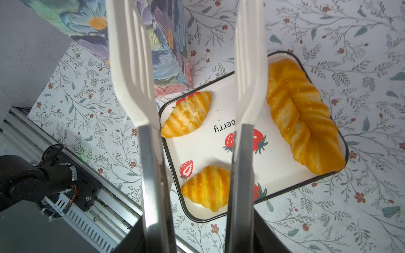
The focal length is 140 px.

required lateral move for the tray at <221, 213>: Right.
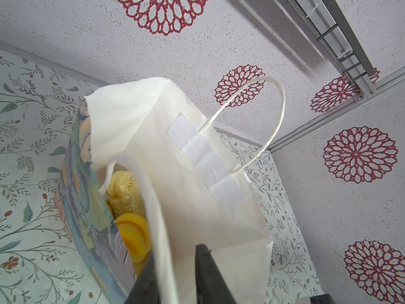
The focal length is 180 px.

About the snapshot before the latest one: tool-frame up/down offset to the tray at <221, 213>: Down: 20 cm.
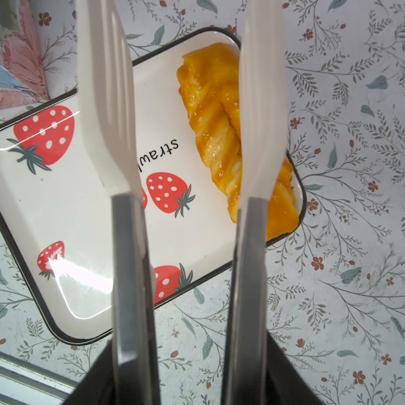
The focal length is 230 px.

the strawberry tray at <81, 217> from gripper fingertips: 24 cm.
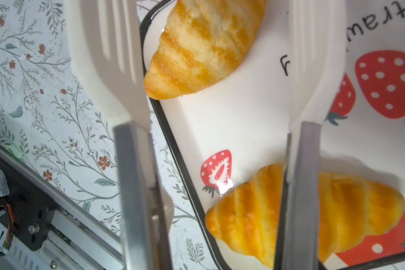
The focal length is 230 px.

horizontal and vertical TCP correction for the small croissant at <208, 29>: Left: 1 cm; up: 7 cm.
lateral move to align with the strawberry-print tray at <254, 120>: Right: 3 cm.
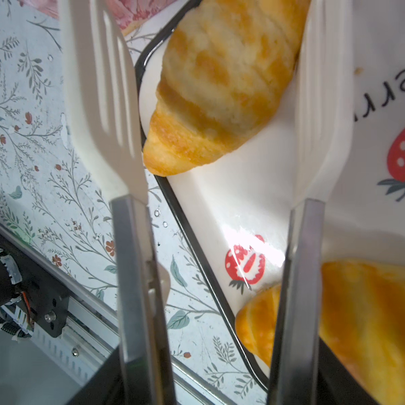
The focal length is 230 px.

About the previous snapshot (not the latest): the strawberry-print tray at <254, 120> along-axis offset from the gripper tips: 12 cm.
